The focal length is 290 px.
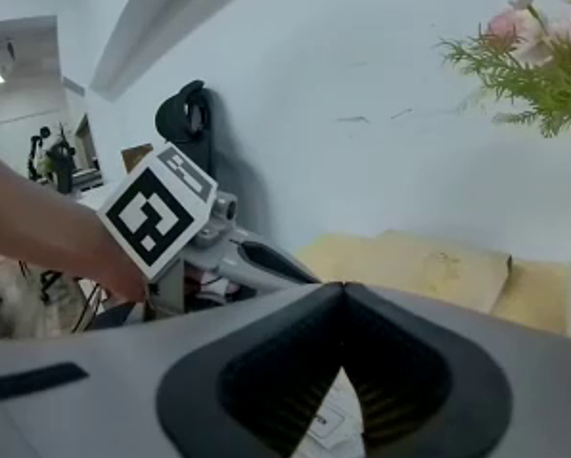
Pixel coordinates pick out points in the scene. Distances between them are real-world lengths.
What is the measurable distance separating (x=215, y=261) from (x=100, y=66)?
1.797 meters

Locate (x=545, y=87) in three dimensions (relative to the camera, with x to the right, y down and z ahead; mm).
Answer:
(165, -83, 123)

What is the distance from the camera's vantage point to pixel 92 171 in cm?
300.3

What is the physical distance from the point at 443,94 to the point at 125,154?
1.583m

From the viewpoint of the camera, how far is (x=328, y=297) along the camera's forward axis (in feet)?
0.344

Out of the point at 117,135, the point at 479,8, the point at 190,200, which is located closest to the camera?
the point at 190,200

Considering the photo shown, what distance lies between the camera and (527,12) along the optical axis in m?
0.100

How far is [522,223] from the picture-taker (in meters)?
0.342

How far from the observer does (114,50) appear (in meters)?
1.213

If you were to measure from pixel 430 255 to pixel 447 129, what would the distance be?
0.632 ft

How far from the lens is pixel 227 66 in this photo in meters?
0.713

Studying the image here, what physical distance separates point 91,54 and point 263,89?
64.45 inches

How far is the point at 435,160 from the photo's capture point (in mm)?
402

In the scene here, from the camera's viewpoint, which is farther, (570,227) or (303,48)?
(303,48)

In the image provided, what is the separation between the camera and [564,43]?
0.095 meters

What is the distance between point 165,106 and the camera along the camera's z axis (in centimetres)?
91.0

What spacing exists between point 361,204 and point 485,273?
285 millimetres

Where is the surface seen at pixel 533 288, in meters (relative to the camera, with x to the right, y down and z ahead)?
(0.326, 0.103, 0.316)

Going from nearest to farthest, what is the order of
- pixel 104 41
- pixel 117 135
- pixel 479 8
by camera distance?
pixel 479 8 < pixel 104 41 < pixel 117 135

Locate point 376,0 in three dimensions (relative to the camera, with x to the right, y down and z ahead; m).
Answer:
(0.130, -0.351, 0.343)

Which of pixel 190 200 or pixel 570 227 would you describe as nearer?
pixel 190 200

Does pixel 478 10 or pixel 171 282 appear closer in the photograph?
pixel 171 282

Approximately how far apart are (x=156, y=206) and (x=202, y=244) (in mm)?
47
